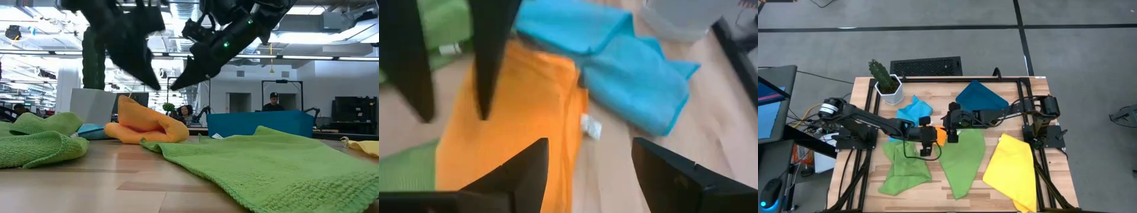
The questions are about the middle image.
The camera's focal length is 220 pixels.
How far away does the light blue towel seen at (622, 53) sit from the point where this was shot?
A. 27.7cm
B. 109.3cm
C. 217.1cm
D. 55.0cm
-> A
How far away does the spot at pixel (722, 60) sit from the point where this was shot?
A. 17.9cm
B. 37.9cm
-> B
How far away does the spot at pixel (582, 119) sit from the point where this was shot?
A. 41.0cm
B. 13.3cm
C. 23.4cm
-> C
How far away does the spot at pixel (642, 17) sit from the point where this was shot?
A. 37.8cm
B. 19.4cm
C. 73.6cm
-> A
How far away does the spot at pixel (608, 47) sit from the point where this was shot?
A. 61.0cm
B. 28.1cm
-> B
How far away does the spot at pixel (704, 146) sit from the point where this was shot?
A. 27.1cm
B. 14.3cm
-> A
